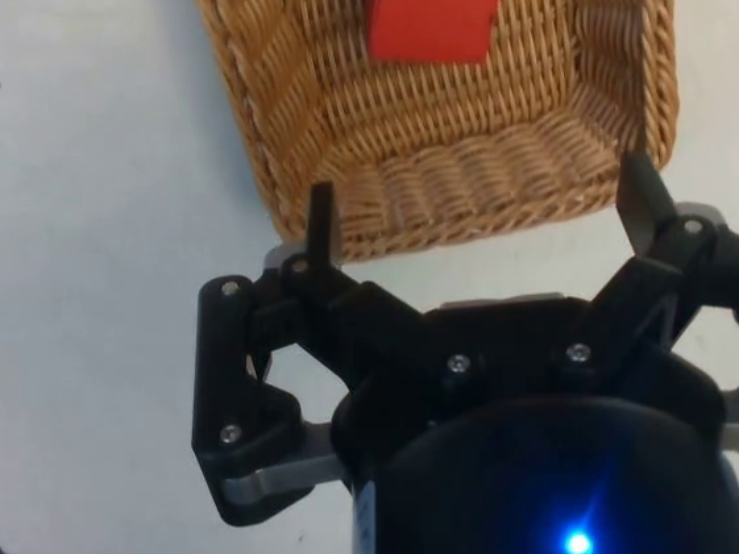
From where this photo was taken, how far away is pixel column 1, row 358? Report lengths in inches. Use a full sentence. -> Pixel column 1, row 358 lies at roughly 20.2 in from the camera.
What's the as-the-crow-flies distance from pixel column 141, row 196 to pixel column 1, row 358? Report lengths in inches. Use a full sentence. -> The direct distance between pixel column 141, row 196 and pixel column 1, row 358 works out to 6.2 in.
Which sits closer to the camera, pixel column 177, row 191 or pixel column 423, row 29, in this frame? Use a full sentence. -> Pixel column 177, row 191 and pixel column 423, row 29 differ in depth, and the closer of them is pixel column 423, row 29.
